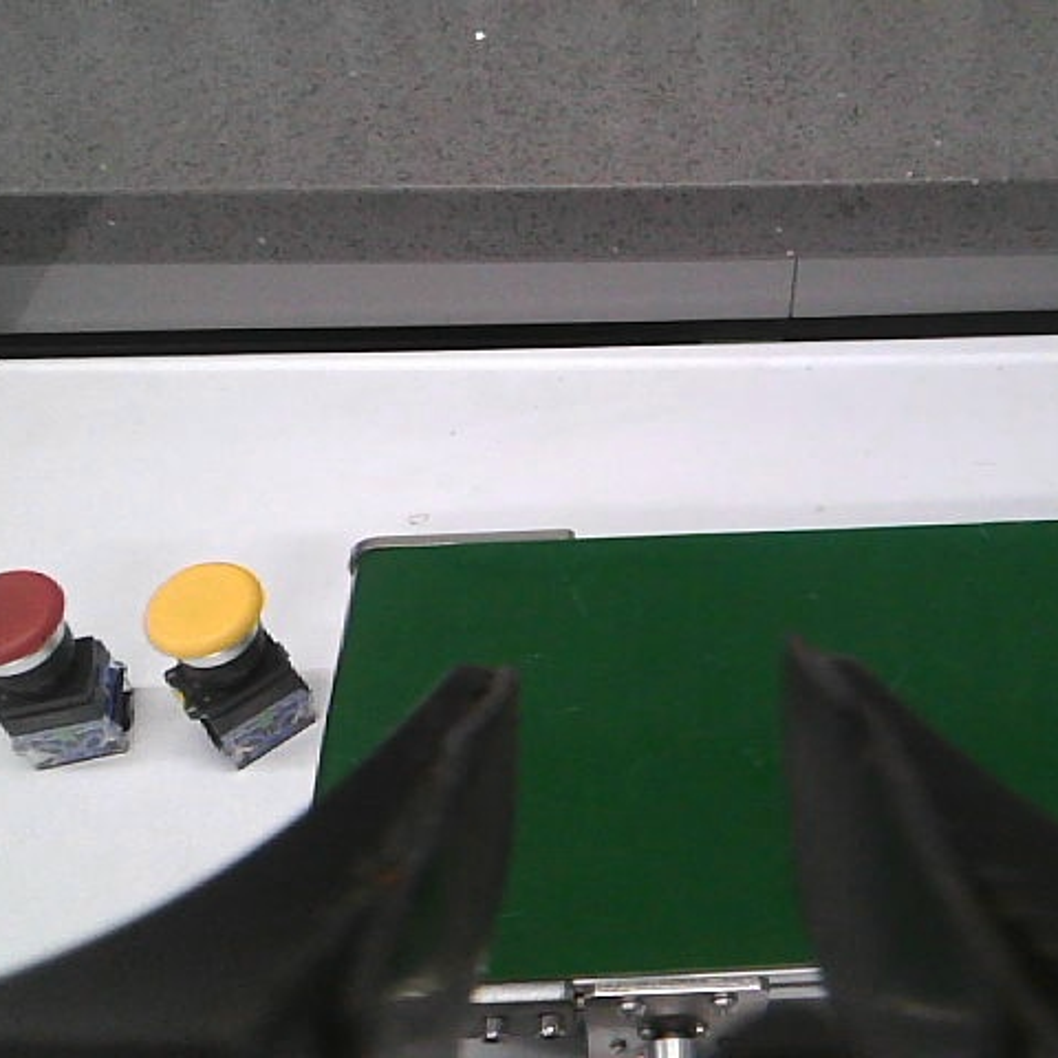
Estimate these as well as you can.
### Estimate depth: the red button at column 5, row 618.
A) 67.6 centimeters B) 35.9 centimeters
B)

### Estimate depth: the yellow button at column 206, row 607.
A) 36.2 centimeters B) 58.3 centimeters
A)

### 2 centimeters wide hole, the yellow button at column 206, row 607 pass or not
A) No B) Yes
A)

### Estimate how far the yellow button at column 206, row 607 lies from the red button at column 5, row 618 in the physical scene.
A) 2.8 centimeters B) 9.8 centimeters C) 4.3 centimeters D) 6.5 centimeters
D)

